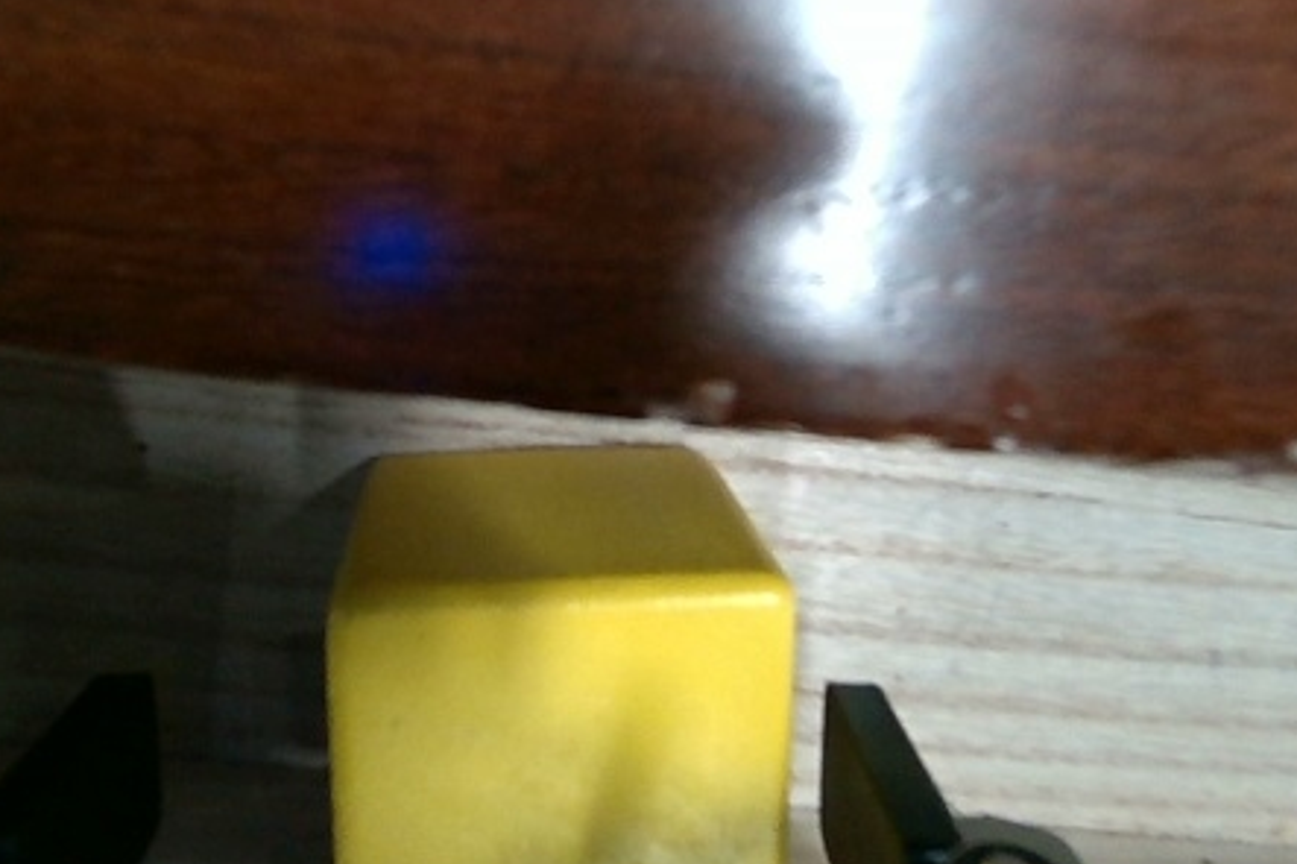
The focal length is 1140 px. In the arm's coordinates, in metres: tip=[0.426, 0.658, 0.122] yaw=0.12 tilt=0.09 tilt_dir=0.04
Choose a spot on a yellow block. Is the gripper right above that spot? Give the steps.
Yellow block: pixel (563, 622)
Spot straight below the gripper: (500, 709)
Gap right in the image: about 0.006 m
Gap up in the image: about 0.032 m
Image right, in the arm's axes = (cos(yaw), sin(yaw)) = (cos(0.12), sin(0.12)) = (0.993, 0.120)
Image up, in the arm's axes = (-sin(yaw), cos(yaw)) = (-0.120, 0.993)
Move = gap right * image right + gap up * image up = 0.006 * (0.993, 0.120) + 0.032 * (-0.120, 0.993) = (0.002, 0.032) m
New position = tip + move = (0.426, 0.658) + (0.002, 0.032) = (0.428, 0.690) m
Length of the move = sqrt(0.002^2 + 0.032^2) = 0.032 m
Lined up (within 0.02 m)? 0.032 >= 0.02, so no
